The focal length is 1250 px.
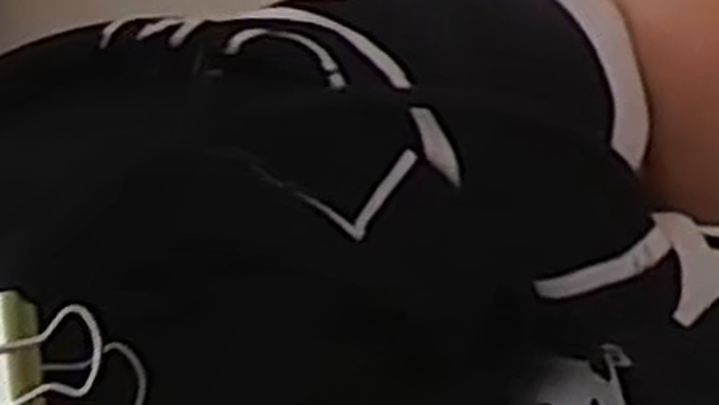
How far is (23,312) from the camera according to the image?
23.1 centimetres

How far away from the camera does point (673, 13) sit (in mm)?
356

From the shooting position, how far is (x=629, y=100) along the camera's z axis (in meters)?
0.363

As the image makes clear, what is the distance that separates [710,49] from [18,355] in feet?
0.729

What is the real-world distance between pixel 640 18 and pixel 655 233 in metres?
0.064

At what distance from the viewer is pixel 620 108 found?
360mm

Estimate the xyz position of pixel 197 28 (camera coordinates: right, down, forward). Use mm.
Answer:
(-40, -43, 310)

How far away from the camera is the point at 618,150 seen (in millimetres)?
362

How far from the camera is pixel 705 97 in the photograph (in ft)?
1.205

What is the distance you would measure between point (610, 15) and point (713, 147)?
5.3 cm

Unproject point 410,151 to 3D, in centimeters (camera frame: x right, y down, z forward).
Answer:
(1.3, -1.2, 30.2)

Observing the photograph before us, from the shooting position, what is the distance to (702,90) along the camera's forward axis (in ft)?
1.201

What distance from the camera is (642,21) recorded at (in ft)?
1.186

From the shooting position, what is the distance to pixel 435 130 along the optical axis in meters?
0.308

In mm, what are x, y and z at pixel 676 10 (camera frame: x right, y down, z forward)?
(92, -56, 355)
